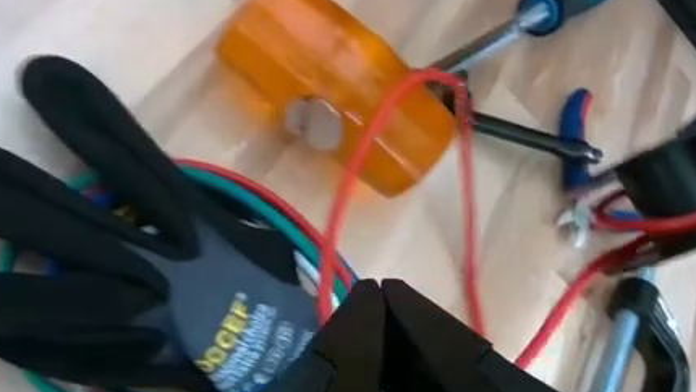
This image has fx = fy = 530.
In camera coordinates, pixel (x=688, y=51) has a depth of 473 millimetres.
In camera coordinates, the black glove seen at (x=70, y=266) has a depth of 149 millimetres.
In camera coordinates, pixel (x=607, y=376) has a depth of 285 millimetres.
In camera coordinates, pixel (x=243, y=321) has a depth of 173 millimetres.
